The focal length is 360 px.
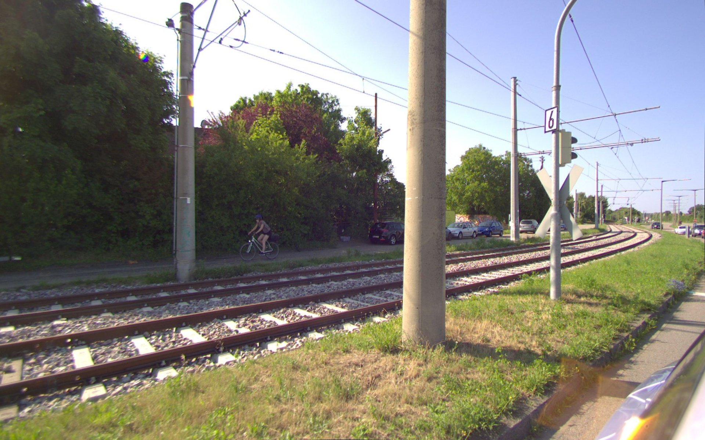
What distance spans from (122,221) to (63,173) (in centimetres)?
338

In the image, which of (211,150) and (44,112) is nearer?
(44,112)

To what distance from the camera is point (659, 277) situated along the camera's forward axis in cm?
830

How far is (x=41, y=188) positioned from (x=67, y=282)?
5556mm

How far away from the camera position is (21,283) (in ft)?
30.5

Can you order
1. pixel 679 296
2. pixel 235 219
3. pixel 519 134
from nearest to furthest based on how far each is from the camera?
pixel 679 296 < pixel 235 219 < pixel 519 134

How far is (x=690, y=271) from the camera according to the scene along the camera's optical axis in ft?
32.9

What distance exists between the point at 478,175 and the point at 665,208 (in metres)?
34.2

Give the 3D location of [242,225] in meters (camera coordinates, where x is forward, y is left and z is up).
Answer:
(17.82, 5.16, -0.46)

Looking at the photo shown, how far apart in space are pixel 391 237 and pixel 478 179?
38.4m

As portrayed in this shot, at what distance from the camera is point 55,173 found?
1294cm

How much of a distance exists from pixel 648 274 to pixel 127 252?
56.2 ft

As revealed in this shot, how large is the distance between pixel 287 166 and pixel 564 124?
42.8ft

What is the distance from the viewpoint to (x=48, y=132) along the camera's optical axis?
14135mm

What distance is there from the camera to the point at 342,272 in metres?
11.9

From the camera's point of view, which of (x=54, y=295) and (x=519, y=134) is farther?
(x=519, y=134)

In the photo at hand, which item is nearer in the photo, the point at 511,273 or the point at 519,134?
the point at 511,273

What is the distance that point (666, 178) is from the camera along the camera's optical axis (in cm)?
6186

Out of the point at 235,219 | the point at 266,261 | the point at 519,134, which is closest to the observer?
the point at 266,261

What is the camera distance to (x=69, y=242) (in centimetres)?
1322

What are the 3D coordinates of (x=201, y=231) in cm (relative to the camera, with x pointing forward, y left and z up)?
(1633, 654, -67)

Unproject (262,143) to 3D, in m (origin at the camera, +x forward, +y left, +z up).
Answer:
(17.56, 4.10, 3.34)

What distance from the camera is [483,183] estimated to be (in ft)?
181
